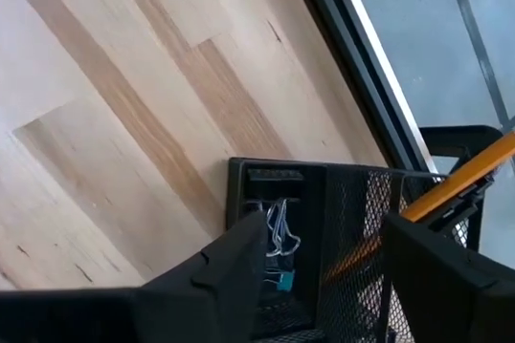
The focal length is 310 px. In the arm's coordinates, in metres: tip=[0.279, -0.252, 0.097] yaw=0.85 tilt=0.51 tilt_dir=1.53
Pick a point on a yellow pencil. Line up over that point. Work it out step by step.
Yellow pencil: at (484, 163)
Spot straight below the gripper: (256, 195)
Gap right in the picture ≈ 0.068 m
Gap up in the picture ≈ 0.021 m
Picture right, in the arm's axes = (cos(yaw), sin(yaw)) = (cos(0.85), sin(0.85)) = (0.660, 0.751)
Picture up, in the arm's axes = (-sin(yaw), cos(yaw)) = (-0.751, 0.660)
Move = gap right × picture right + gap up × picture up = 0.068 × (0.660, 0.751) + 0.021 × (-0.751, 0.660) = (0.029, 0.065) m
New position = tip + move = (0.279, -0.252) + (0.029, 0.065) = (0.308, -0.187) m
Length of the move = √(0.029² + 0.065²) = 0.071 m
Lined up to begin with (within 0.02 m)? 0.071 ≥ 0.02, so no
